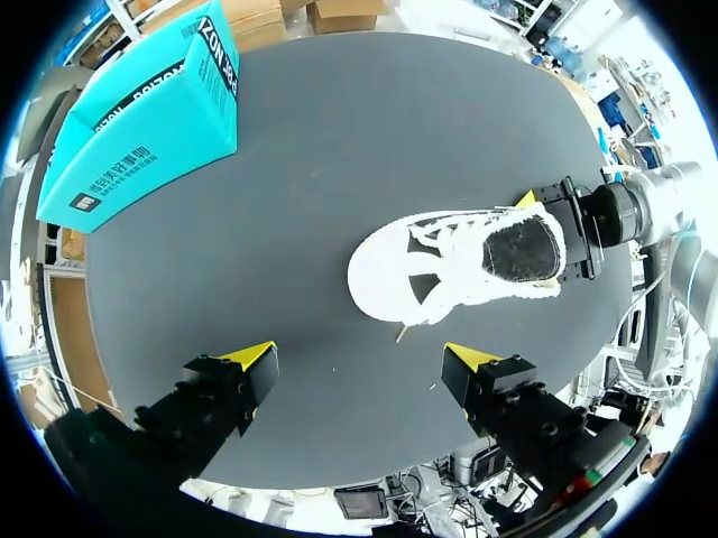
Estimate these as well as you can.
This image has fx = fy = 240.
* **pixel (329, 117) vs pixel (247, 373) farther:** pixel (329, 117)
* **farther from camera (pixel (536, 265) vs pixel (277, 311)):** pixel (277, 311)
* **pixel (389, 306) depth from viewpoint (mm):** 200
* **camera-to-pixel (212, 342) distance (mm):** 219
